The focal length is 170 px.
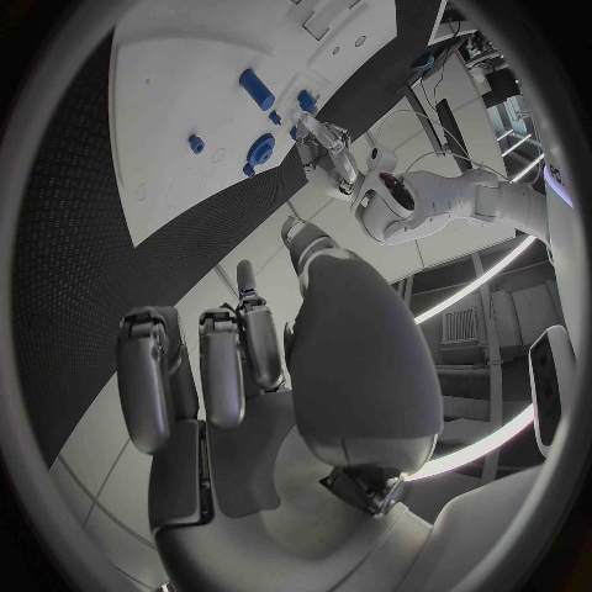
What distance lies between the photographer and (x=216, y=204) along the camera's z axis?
34.1 cm

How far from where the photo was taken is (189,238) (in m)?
0.35

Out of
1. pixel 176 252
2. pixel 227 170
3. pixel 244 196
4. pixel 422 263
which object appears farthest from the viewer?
pixel 422 263

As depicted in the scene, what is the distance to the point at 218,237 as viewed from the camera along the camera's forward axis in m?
0.54

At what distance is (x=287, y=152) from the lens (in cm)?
39.4

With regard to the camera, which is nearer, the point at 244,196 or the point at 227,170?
the point at 227,170

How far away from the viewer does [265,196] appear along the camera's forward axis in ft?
2.00

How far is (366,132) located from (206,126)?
1.52 meters

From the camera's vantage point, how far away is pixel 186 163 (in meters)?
0.16

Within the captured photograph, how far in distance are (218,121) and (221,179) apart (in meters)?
0.13

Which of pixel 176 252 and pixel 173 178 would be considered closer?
pixel 173 178

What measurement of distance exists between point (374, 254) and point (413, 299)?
194.5cm

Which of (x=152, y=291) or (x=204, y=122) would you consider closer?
(x=204, y=122)

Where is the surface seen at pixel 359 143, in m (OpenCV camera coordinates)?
(0.587, -1.053, 1.142)

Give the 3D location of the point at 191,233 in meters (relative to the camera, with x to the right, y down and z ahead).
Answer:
(-0.238, -0.119, 0.347)

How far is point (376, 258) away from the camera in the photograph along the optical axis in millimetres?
1477

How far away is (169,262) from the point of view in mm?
348

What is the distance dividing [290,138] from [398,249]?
4.691ft

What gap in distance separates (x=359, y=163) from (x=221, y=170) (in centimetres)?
140.3

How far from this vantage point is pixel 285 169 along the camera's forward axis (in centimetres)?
51.4

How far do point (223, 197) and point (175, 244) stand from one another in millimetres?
140

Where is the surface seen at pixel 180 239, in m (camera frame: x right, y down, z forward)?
(-0.250, -0.101, 0.320)

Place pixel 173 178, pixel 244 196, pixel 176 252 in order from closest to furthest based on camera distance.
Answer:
pixel 173 178 → pixel 176 252 → pixel 244 196
